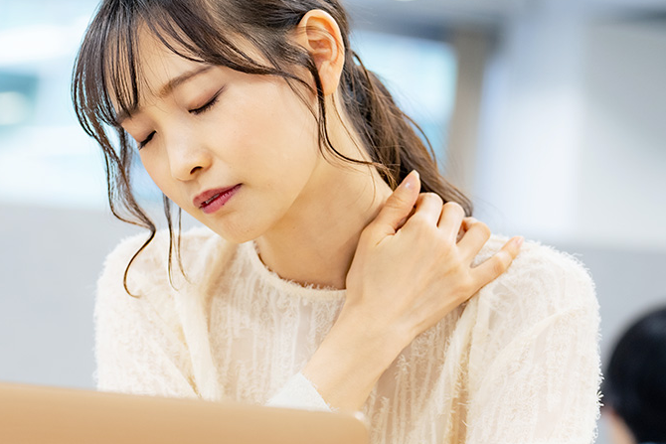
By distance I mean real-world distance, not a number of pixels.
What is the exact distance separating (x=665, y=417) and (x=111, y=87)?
1470mm

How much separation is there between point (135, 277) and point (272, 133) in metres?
0.28

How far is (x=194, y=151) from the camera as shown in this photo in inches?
41.9

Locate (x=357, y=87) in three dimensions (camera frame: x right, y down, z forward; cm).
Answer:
(2, -13, 130)

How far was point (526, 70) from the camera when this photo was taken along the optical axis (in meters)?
5.88

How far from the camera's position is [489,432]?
1096 millimetres

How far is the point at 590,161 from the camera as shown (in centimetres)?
551

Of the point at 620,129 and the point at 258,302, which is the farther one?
the point at 620,129

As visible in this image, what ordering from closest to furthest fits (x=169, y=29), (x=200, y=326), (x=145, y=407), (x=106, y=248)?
(x=145, y=407)
(x=169, y=29)
(x=200, y=326)
(x=106, y=248)

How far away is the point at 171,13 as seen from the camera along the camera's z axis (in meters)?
1.08

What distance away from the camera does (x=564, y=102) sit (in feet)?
18.3

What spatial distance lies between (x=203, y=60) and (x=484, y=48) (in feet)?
16.9

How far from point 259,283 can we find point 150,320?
13 cm

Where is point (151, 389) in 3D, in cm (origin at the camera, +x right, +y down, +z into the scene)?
(-17, 16, 119)

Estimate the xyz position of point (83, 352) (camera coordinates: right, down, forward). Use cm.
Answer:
(-58, 30, 297)

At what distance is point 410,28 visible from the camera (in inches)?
238

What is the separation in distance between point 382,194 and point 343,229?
52 millimetres

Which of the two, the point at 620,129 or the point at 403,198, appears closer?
the point at 403,198

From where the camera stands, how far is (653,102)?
18.6ft

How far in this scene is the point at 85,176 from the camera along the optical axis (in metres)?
5.64

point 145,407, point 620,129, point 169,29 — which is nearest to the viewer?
point 145,407

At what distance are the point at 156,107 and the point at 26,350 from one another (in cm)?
200

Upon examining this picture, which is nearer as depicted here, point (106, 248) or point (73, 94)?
point (73, 94)
